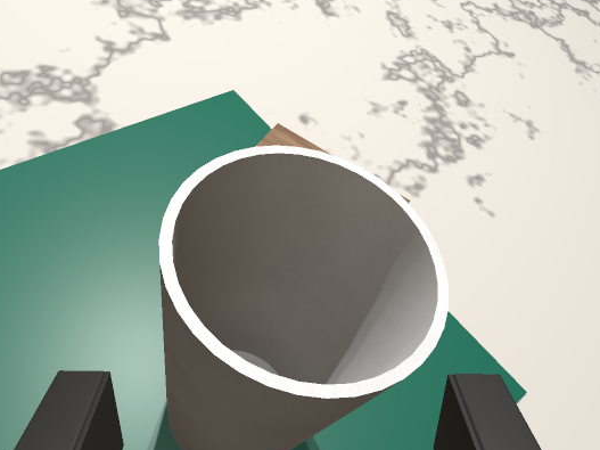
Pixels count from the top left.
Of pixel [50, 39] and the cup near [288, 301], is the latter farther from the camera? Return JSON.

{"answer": false}

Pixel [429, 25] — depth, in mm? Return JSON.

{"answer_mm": 448}

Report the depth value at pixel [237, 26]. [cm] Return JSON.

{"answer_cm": 37.9}

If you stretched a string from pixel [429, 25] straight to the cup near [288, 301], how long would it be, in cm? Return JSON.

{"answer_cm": 32.3}

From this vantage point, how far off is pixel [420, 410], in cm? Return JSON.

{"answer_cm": 24.3}

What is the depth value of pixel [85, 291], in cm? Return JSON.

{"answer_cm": 23.3}

